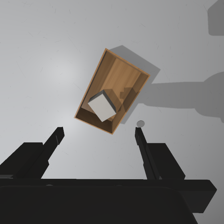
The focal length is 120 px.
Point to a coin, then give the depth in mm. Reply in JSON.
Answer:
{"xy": [140, 123], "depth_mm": 280}

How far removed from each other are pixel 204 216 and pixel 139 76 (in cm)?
62.6

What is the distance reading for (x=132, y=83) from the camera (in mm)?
240

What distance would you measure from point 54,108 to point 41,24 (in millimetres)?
155

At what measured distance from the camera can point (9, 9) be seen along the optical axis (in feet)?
0.62

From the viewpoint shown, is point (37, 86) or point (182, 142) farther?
point (182, 142)

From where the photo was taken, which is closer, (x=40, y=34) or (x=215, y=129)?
(x=40, y=34)

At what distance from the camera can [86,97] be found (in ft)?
0.82

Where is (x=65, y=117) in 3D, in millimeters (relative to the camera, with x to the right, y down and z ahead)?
(-108, 13, 271)

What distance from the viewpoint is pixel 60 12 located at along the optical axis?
19.3 centimetres

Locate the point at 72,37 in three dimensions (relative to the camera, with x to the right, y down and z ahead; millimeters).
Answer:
(-71, -132, 207)

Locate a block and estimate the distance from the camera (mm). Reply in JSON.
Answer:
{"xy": [102, 105], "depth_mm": 221}

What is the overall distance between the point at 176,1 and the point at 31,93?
0.32 metres

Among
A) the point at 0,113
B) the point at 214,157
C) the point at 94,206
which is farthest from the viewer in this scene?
the point at 214,157

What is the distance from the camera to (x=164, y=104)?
0.865 ft

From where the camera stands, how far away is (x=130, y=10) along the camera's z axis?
0.637 feet

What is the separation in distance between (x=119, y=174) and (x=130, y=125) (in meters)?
0.18

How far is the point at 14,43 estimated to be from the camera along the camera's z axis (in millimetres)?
209

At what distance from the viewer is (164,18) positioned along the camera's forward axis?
199 millimetres

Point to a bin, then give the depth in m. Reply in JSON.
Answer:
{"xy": [115, 87], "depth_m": 0.242}
